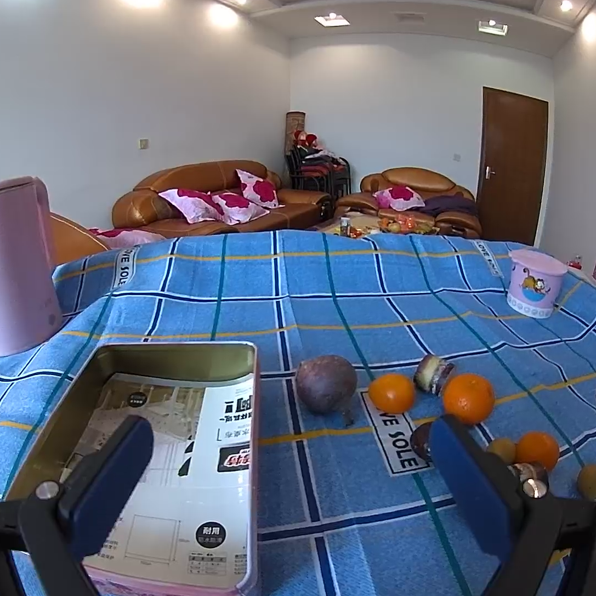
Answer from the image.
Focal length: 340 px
### Is a left pan the correct fix for the pink cup being off-centre? Return JSON.
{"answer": "no"}

### Which one, the dark brown wrinkled fruit at 325,379 or the pink cup, is not the rightmost of the two? Return JSON.
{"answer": "the dark brown wrinkled fruit"}

### If a depth map placed the dark brown wrinkled fruit at 325,379 at the distance where the pink cup really is, would the mapped distance for the dark brown wrinkled fruit at 325,379 be too low or too high? Return JSON.
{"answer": "too high"}

### Sorting objects by depth in ascending order, with depth measured from the camera, which comes first, the pink cup or the dark brown wrinkled fruit at 325,379? Return JSON.
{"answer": "the dark brown wrinkled fruit"}

